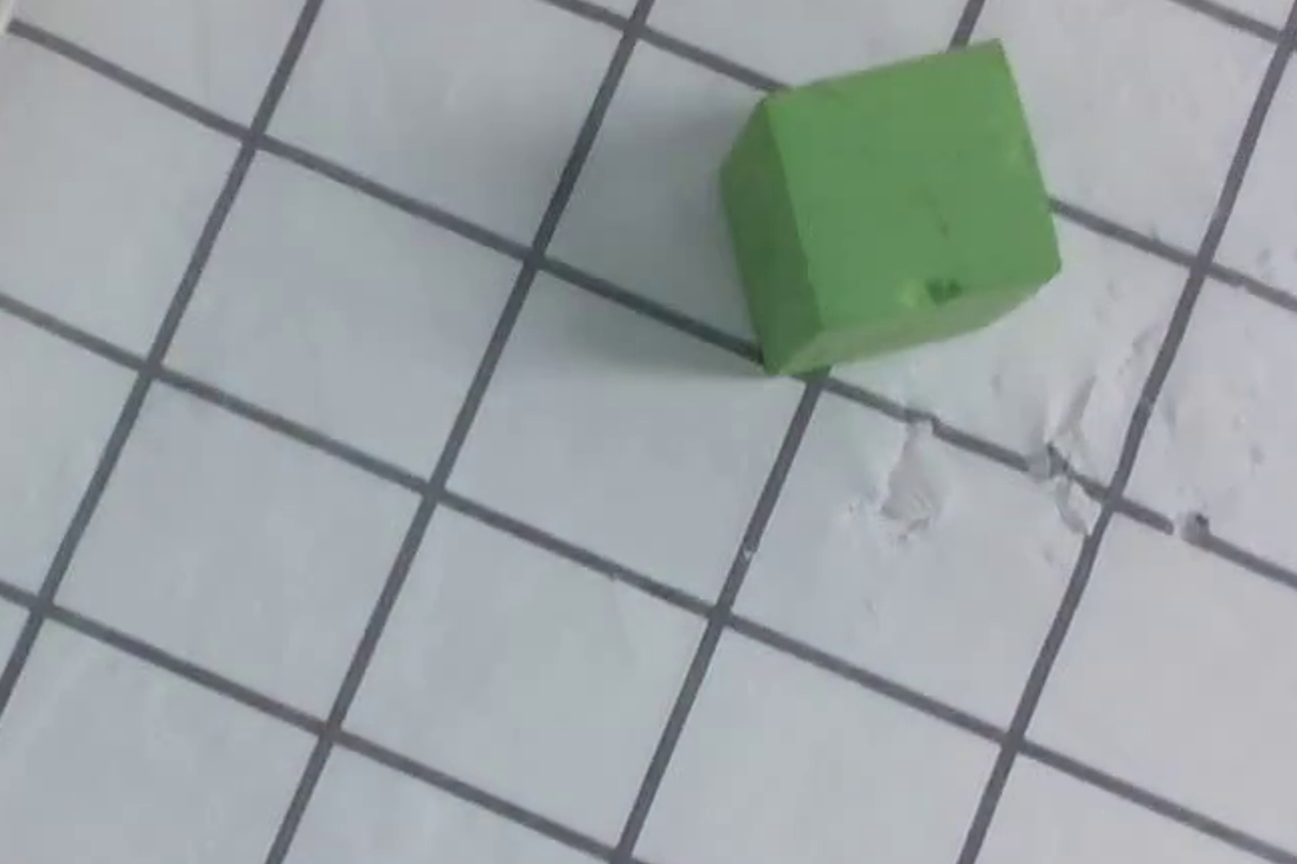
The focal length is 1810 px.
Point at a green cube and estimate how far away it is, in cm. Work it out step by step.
Position in the image: (885, 199)
Edge pixels: (737, 246), (1039, 171)
Size in pixels = √((1039 − 737)² + (246 − 171)²) = 311 px
Actual size ≈ 4.4 cm
Distance = focal length × actual size / size in pixels = 1810 × 4.4 / 311 = 25.6 cm
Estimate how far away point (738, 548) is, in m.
0.285
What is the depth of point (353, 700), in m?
0.282
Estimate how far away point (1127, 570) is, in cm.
28.5
